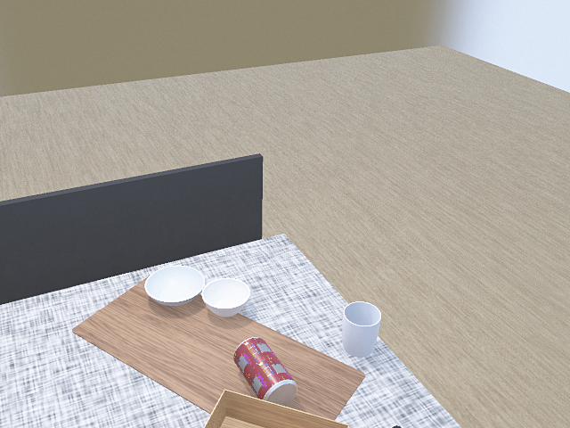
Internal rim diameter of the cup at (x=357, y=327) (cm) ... 6.7 centimeters
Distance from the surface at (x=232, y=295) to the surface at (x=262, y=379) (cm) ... 28.7 centimeters
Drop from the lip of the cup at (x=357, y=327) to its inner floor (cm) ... 7.9 centimeters
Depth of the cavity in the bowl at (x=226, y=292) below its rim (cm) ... 3.8 centimeters
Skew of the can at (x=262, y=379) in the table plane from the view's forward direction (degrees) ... 31 degrees
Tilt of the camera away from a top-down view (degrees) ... 59 degrees
